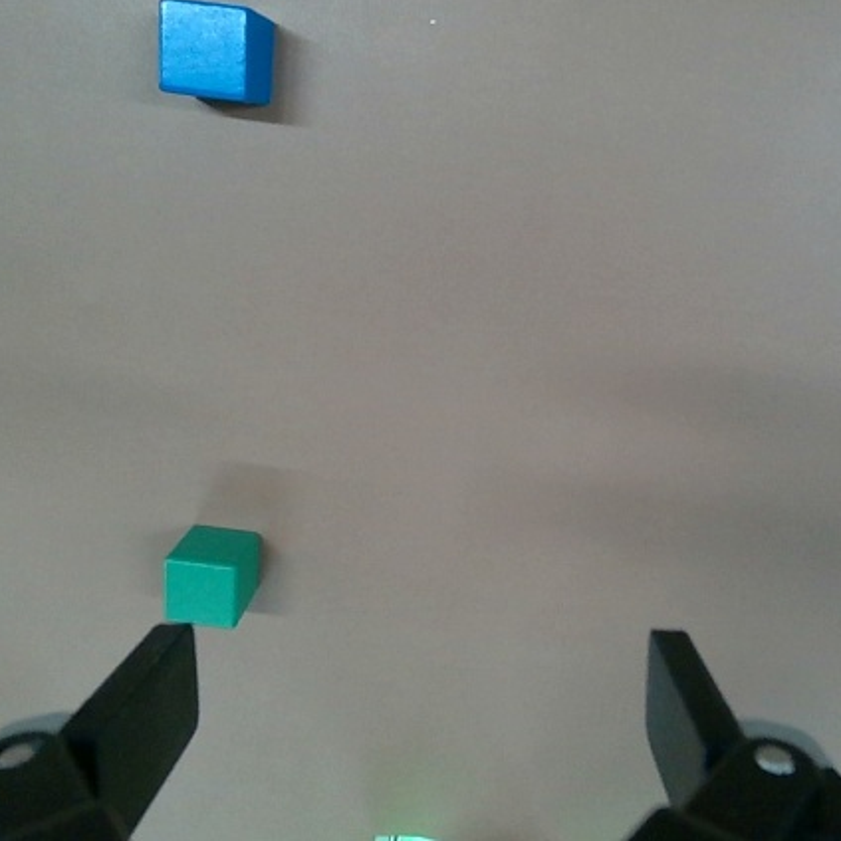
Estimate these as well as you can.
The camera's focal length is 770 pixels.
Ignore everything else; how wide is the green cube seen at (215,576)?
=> 6.6 cm
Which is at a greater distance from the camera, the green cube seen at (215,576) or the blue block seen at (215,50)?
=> the green cube
